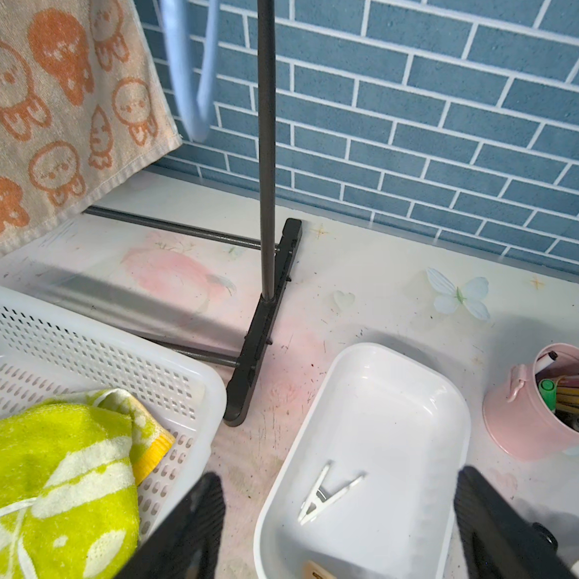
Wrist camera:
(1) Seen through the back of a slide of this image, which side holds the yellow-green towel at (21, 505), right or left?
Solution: right
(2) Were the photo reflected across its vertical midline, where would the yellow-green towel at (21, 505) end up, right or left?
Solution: right
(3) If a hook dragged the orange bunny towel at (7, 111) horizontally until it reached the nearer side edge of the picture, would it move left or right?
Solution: left
